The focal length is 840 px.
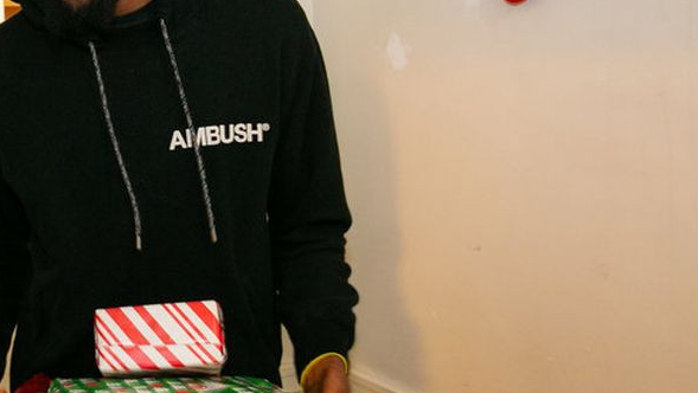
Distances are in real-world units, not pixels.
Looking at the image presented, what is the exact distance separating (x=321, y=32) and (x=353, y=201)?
1.54ft

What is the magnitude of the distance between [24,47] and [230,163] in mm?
405

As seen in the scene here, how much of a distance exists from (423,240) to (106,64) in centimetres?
96

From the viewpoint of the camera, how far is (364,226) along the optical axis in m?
2.18

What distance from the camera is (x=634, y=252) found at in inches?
61.5

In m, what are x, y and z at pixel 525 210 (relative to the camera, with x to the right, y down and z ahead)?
(0.34, 0.02, 1.76)

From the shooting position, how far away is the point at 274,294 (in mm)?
1392

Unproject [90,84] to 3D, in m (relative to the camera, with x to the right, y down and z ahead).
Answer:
(-0.41, -0.18, 1.29)

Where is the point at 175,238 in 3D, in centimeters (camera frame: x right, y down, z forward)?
(-27, 7, 128)

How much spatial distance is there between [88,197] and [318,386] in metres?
0.45

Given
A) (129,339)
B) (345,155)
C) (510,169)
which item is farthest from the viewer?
(345,155)

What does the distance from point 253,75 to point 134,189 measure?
26cm

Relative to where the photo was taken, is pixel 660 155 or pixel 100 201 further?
pixel 660 155

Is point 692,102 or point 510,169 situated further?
point 510,169

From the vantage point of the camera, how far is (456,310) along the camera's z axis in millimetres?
1945

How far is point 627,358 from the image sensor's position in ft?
5.25

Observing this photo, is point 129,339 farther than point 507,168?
No

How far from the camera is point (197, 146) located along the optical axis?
4.20 feet

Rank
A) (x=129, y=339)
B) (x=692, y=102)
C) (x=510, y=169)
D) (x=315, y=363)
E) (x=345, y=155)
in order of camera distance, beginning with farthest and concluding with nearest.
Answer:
(x=345, y=155)
(x=510, y=169)
(x=692, y=102)
(x=315, y=363)
(x=129, y=339)

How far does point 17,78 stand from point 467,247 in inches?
40.6

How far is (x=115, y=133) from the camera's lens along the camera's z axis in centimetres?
126

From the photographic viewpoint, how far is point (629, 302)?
1.58 metres

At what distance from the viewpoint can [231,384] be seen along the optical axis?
1029 millimetres
